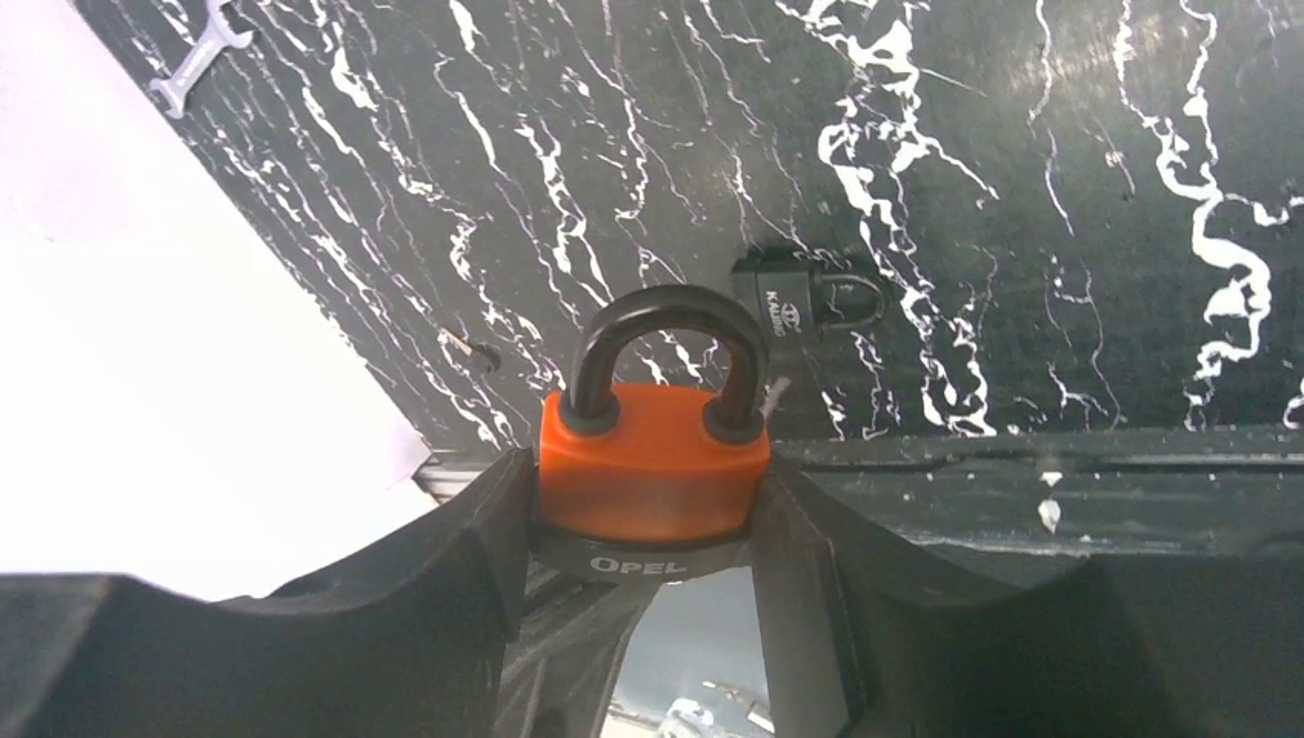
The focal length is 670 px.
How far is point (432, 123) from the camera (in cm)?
46.0
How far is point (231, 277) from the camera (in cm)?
69.3
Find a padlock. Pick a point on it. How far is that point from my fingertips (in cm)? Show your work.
Where the fingertips would meet: at (617, 454), depth ≈ 14.9 cm
Padlock: at (654, 449), depth ≈ 13.0 cm
Ahead = object depth − fingertip depth = 13.0 − 14.9 = -1.9 cm
Right of the fingertips ≈ 0.8 cm
Down from the fingertips ≈ -0.3 cm
Total distance = √(ahead² + right² + down²) = √((-1.9)² + 0.8² + (-0.3)²) = 2.1 cm
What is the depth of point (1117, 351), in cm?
34.6
